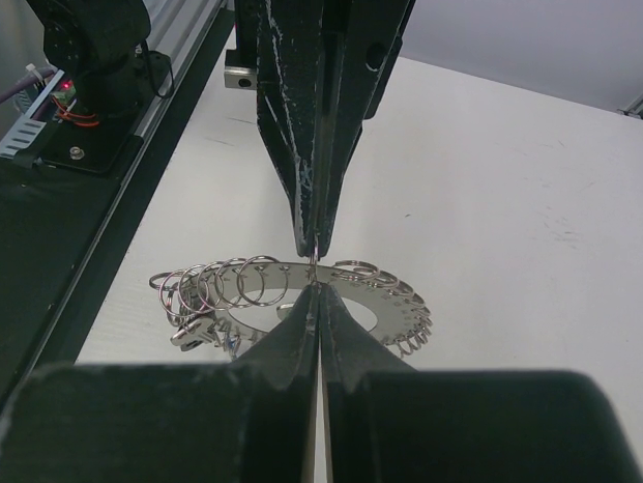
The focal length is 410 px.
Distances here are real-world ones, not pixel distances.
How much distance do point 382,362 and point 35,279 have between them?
14.85 inches

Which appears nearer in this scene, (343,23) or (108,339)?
(343,23)

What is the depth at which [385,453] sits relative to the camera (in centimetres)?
2.9

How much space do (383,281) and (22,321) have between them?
1.026ft

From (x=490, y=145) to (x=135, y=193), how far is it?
445mm

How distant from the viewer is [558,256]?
46.3 cm

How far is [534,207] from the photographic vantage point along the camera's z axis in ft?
1.628

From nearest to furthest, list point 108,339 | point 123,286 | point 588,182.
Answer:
point 108,339 → point 123,286 → point 588,182

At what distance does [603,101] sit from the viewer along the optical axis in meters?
0.702

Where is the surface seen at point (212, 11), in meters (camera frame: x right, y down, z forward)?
(-0.159, -0.336, 0.594)

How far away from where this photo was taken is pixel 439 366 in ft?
1.224

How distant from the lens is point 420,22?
0.649 m

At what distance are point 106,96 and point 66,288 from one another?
20.5cm

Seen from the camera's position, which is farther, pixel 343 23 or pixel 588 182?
pixel 588 182

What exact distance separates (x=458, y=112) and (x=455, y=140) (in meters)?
0.059

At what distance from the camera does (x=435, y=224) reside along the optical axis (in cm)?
45.7

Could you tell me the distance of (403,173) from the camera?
0.489 meters

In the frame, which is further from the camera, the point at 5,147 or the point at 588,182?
the point at 588,182

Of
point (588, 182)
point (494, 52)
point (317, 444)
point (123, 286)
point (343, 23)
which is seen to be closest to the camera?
point (317, 444)

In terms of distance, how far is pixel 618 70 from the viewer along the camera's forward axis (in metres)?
0.656

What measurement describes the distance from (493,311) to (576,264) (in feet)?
0.442

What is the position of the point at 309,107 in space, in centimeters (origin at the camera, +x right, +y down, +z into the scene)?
(-0.4, -4.9, 14.8)

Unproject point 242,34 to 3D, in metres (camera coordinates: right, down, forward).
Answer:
(-0.036, -0.093, 0.183)
